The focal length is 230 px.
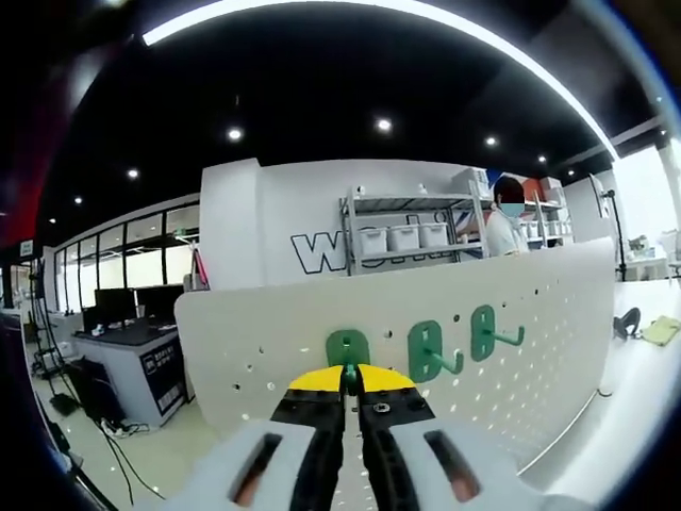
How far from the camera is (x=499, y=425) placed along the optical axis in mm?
142

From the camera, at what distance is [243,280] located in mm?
2156

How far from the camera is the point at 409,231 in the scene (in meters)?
2.12

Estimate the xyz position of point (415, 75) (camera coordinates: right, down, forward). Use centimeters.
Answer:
(71.9, -192.2, 165.4)

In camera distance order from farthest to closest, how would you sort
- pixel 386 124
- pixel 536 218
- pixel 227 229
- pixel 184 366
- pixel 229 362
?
1. pixel 536 218
2. pixel 386 124
3. pixel 227 229
4. pixel 184 366
5. pixel 229 362

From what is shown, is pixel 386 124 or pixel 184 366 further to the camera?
pixel 386 124

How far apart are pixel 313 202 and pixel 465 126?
7.802 ft

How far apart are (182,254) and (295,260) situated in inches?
72.76

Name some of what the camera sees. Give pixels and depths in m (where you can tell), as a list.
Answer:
- green hook (349,347): 0.128 m
- white perforated mounting plate (532,309): 0.151 m
- masked person (508,218)

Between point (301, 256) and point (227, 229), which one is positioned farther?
point (301, 256)

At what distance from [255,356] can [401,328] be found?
93mm

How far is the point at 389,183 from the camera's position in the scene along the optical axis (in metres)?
2.81

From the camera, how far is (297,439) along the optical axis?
5.0 cm

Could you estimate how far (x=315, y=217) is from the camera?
2.61 metres

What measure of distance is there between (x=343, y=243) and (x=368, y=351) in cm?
251.8

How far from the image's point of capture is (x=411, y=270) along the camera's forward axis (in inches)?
5.39

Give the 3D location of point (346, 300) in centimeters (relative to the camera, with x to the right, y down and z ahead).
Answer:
(0.0, 2.3, 13.1)

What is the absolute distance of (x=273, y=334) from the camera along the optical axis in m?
0.12
